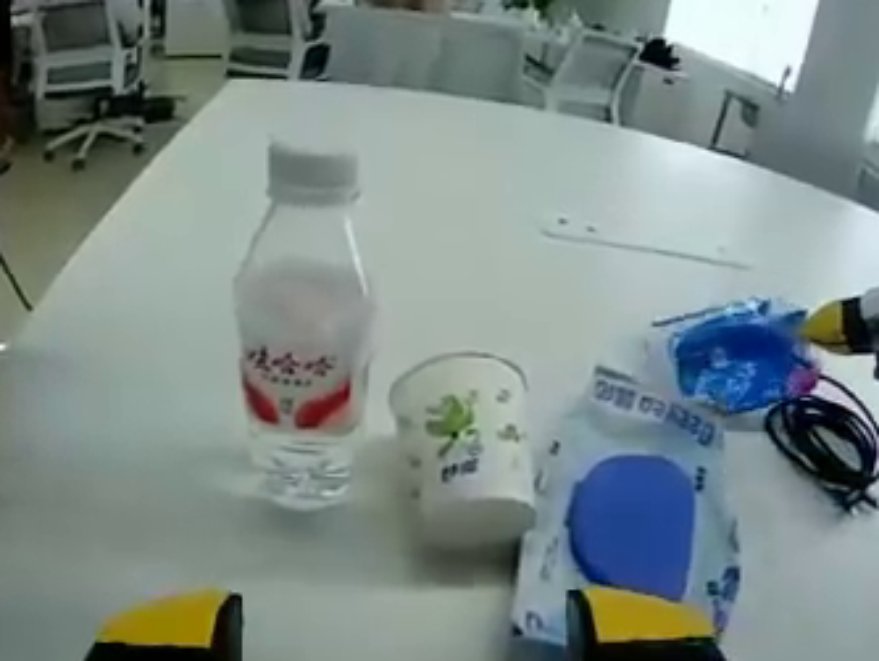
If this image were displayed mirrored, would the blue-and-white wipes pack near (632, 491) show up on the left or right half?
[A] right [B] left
B
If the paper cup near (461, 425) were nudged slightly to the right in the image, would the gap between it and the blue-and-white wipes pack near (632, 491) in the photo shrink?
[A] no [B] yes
B
